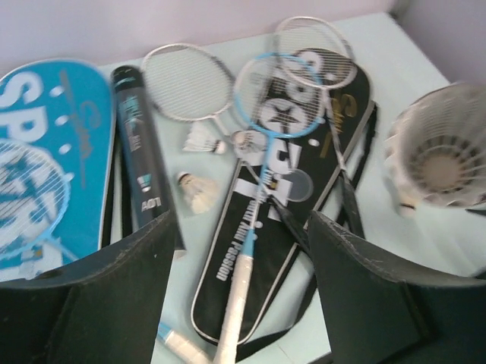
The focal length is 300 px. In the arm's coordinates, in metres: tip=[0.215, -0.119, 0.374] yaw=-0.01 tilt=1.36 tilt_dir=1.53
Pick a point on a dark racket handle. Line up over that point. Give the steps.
Dark racket handle: pixel (350, 202)
Spot straight below the gripper: (221, 297)
Gap right in the picture: about 0.232 m
Gap up in the picture: about 0.165 m
Picture right, in the arm's axes = (cos(yaw), sin(yaw)) = (cos(-0.01), sin(-0.01)) = (1.000, -0.010)
Picture up, in the arm's axes = (-sin(yaw), cos(yaw)) = (0.010, 1.000)
Move = gap right * picture right + gap up * picture up = 0.232 * (1.000, -0.010) + 0.165 * (0.010, 1.000) = (0.234, 0.163) m
New position = tip + move = (0.215, -0.119) + (0.234, 0.163) = (0.449, 0.044) m
Length of the move = sqrt(0.234^2 + 0.163^2) = 0.285 m
Lined up before moving (within 0.02 m)? 0.285 >= 0.02, so no
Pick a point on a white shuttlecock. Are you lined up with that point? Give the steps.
White shuttlecock: pixel (201, 189)
Spot straight below the gripper: (221, 297)
Gap right in the picture: about -0.040 m
Gap up in the picture: about 0.168 m
Picture right, in the arm's axes = (cos(yaw), sin(yaw)) = (cos(-0.01), sin(-0.01)) = (1.000, -0.010)
Picture up, in the arm's axes = (-sin(yaw), cos(yaw)) = (0.010, 1.000)
Move = gap right * picture right + gap up * picture up = -0.040 * (1.000, -0.010) + 0.168 * (0.010, 1.000) = (-0.038, 0.168) m
New position = tip + move = (0.215, -0.119) + (-0.038, 0.168) = (0.177, 0.049) m
Length of the move = sqrt((-0.038)^2 + 0.168^2) = 0.172 m
Lined up (within 0.02 m)? 0.172 >= 0.02, so no
